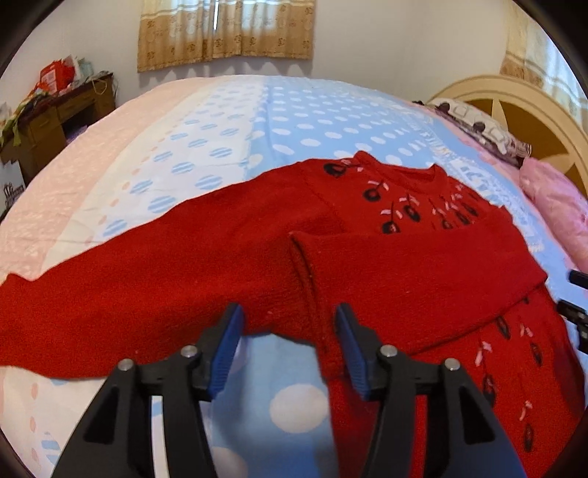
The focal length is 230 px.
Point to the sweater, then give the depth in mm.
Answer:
(423, 279), 148 mm

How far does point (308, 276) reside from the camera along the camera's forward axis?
14.3 cm

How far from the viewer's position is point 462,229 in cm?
20.1

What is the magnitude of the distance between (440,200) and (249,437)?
0.316 metres

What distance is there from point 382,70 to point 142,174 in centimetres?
217.4

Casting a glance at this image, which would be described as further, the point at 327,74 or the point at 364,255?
the point at 327,74

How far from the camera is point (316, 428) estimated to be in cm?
9.0

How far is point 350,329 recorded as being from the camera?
0.298 feet

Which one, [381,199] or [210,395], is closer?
[210,395]

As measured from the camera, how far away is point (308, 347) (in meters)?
0.123

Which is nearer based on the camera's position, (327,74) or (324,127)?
(324,127)

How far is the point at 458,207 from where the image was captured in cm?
23.7

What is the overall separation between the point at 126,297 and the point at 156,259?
3.8 centimetres

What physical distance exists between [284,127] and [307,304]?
31.7cm

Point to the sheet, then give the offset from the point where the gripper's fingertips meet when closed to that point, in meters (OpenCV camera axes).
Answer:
(294, 121), offset (0.013, -0.272, 0.235)

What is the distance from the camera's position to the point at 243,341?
0.124 meters

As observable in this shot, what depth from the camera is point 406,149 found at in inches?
13.57

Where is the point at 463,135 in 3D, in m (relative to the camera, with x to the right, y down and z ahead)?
(0.761, -0.501, 0.651)

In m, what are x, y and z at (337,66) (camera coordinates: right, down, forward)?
(0.425, -1.578, 1.408)
